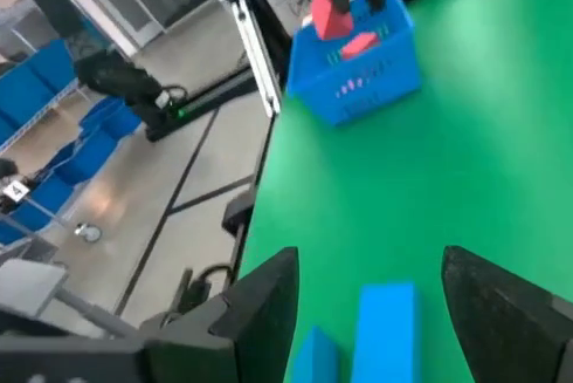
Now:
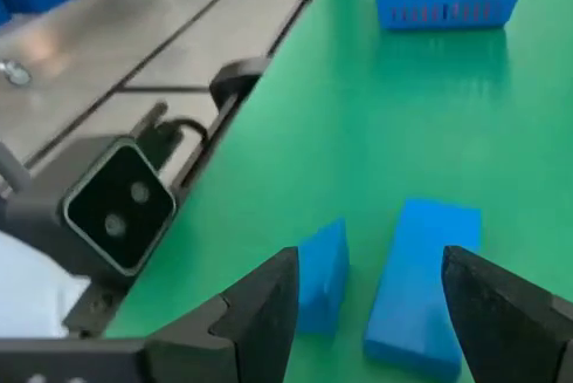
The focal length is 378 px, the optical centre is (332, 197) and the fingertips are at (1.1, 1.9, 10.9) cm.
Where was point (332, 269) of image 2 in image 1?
[314, 366]
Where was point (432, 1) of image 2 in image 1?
[362, 94]
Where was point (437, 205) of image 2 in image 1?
[387, 285]
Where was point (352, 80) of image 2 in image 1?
[321, 178]
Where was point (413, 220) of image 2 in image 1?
[371, 304]
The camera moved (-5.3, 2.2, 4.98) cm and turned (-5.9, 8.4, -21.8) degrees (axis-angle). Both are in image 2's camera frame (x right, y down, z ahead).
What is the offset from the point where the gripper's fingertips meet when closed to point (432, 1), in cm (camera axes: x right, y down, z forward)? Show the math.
Same point in image 1: (362, 94)
Lens distortion: small
With the camera's turn undone = (362, 94) rotated by (5.9, -8.4, 21.8) degrees = (352, 61)
Disparity in x = 352 - 432 = -80 px
Pixels from centre = 352 - 332 = 20 px
Depth = (focal length · move right - pixels from centre · move ahead) / disparity = (378 · (-5.3) - 20 · 4.98) / (-80) = (-2003.4 - 99.6) / (-80) = -2103 / (-80) = 26.3 cm
Right of the camera = (x - centre x) · depth / focal length = (432 - 332) · 26.3 / 378 = 7.0 cm
Down from the camera = (y - centre y) · depth / focal length = (1 - 197) · 26.3 / 378 = -13.6 cm
Offset = (right, down, depth) - fingertips = (7.0, -13.6, 26.3) - (1.1, 1.9, 10.9) = (5.9, -15.5, 15.4) cm
Would the fingertips close on that exact spot? no
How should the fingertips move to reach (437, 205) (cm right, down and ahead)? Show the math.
Same point in image 1: (387, 285)
Lens distortion: small
With the camera's turn undone = (387, 285) rotated by (5.9, -8.4, 21.8) degrees = (304, 249)
Disparity in x = 304 - 437 = -133 px
Pixels from centre = 304 - 332 = -28 px
Depth = (focal length · move right - pixels from centre · move ahead) / disparity = (378 · (-5.3) - (-28) · 4.98) / (-133) = (-2003.4 - (-139.44)) / (-133) = -1863.96 / (-133) = 14.0 cm
Right of the camera = (x - centre x) · depth / focal length = (437 - 332) · 14.0 / 378 = 3.9 cm
Down from the camera = (y - centre y) · depth / focal length = (205 - 197) · 14.0 / 378 = 0.3 cm
Offset = (right, down, depth) - fingertips = (3.9, 0.3, 14.0) - (1.1, 1.9, 10.9) = (2.8, -1.6, 3.1) cm
Would the fingertips close on that exact spot? no
